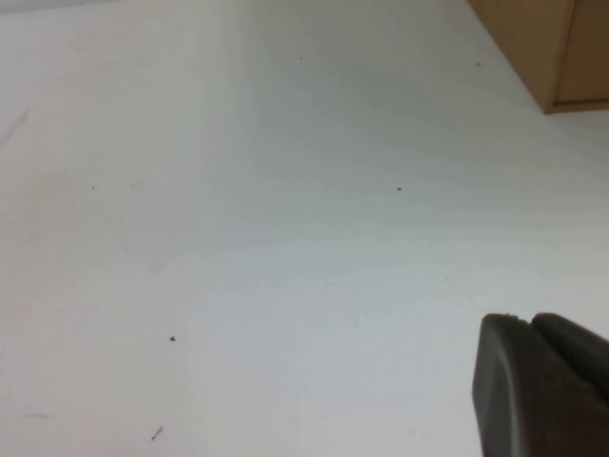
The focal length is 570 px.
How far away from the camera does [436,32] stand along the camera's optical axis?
46.5cm

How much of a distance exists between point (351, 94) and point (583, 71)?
0.147 m

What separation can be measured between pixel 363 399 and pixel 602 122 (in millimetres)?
240

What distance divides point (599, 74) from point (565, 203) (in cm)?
9.2

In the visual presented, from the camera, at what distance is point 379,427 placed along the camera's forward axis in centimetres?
23.6

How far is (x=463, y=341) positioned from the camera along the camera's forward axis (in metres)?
0.260

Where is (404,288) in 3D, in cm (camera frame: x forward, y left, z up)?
(28.4, -5.2, -2.6)

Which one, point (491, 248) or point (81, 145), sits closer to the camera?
point (491, 248)

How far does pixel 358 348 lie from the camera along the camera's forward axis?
0.263m

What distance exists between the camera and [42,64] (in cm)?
48.8

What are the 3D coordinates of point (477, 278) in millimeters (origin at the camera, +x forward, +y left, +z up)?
(284, -88, -21)

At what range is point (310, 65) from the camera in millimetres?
446

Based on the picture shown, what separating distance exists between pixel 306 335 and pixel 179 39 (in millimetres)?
331

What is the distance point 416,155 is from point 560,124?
0.093 m

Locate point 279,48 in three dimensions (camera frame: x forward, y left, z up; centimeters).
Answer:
(47.0, 1.6, 15.3)

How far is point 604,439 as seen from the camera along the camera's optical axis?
7.2 cm

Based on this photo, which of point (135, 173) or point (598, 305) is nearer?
point (598, 305)

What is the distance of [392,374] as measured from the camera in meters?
0.252

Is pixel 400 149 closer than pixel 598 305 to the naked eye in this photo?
No

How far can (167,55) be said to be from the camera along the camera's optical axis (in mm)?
479

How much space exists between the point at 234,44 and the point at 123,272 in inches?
9.96
